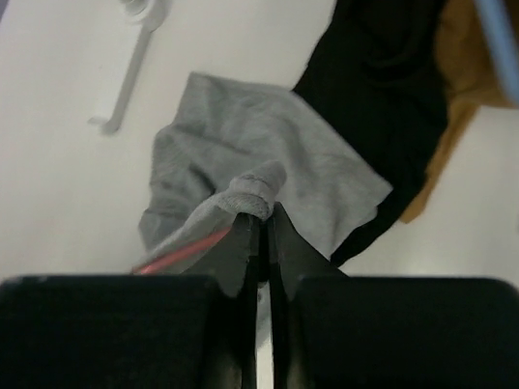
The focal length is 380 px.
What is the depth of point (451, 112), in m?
0.37
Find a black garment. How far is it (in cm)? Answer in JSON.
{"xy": [373, 82], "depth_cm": 32.5}
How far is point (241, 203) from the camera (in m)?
0.13
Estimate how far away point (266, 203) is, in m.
0.13
